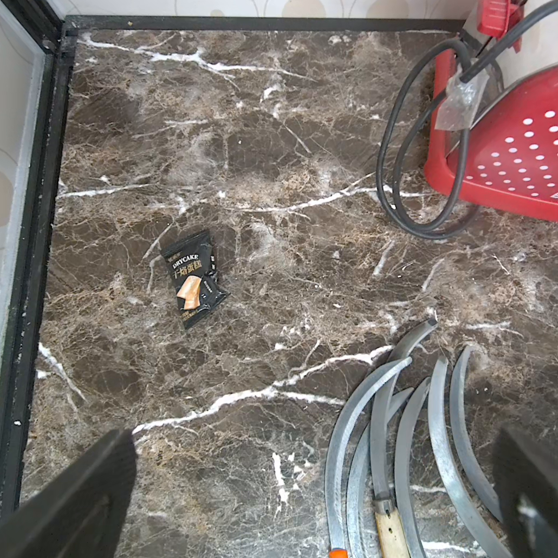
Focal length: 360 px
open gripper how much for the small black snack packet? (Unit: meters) 0.041
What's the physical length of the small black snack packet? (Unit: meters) 0.077
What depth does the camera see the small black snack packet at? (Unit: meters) 0.357
